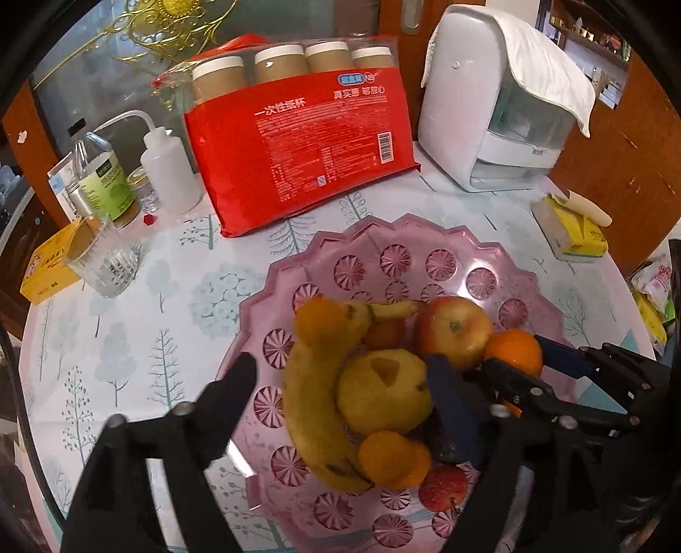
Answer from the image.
Camera-wise, the spot at <263, 418> or the spot at <280, 247>, which is closer?
the spot at <263, 418>
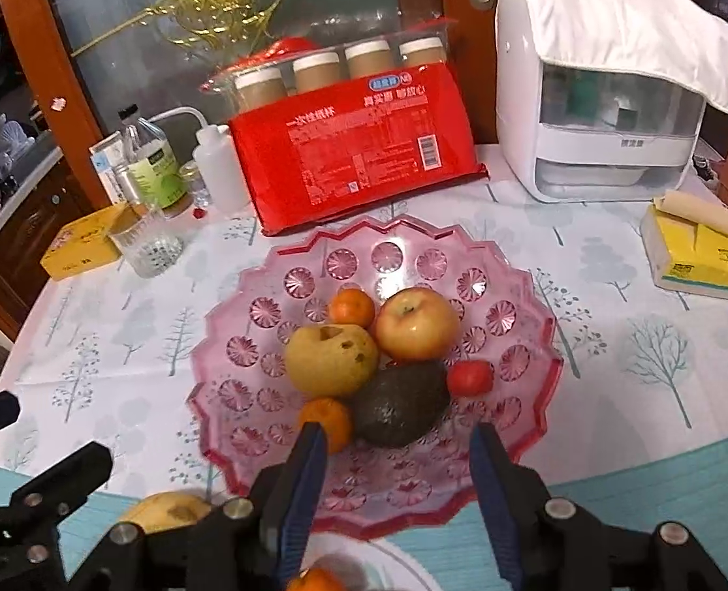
Camera-wise, the spot at <219, 246> or the spot at <708, 540>, which is closer?
the spot at <708, 540>
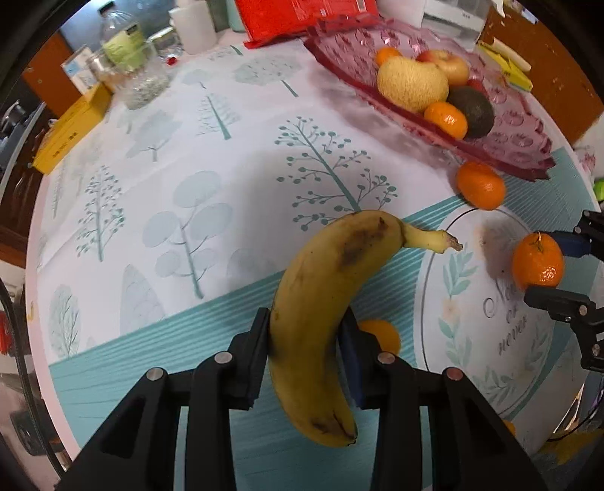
Camera-wise, the spot at <294, 137> or the spot at <310, 280>, which is closer?
the spot at <310, 280>
